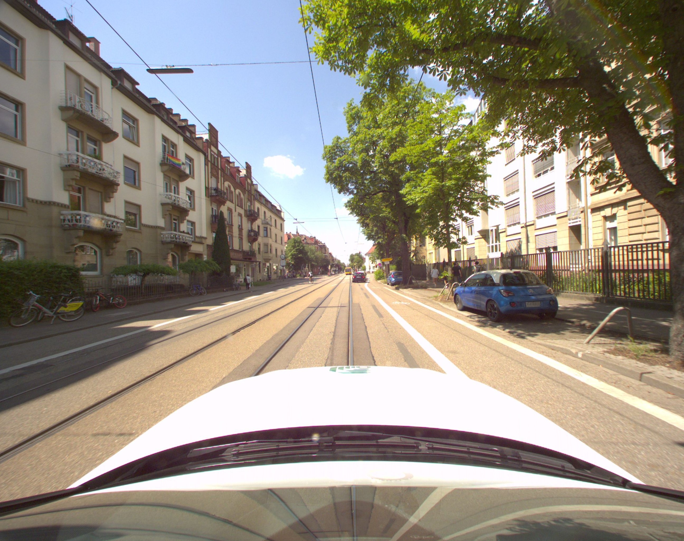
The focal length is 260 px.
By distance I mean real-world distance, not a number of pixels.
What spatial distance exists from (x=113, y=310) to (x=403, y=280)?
18.3 m

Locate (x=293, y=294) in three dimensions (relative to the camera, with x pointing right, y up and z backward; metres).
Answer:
(-3.80, -1.79, -18.26)

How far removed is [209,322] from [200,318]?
1136mm

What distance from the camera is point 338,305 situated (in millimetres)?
11513

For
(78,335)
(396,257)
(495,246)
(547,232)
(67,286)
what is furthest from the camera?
(396,257)

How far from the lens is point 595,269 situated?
9.38m

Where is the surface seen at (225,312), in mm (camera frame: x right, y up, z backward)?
(-4970, -1745, -10460)

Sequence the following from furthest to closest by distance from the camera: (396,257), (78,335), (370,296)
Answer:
(396,257)
(370,296)
(78,335)

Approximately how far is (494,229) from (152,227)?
32848 mm

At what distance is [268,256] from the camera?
50822 millimetres

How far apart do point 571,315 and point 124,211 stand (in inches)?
1075

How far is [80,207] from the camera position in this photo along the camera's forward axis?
1671 cm

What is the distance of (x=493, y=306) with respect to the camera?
7556 mm

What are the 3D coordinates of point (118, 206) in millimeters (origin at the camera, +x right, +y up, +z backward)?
(-17124, 4605, -19224)

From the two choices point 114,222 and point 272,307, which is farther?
point 114,222

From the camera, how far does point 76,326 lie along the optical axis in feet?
27.5

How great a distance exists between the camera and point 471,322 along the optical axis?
729 centimetres

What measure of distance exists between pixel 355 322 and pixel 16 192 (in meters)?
19.9

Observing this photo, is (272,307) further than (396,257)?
No

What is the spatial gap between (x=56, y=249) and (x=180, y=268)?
708 cm

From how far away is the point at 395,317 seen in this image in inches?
319

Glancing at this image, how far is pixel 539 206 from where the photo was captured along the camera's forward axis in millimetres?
20172
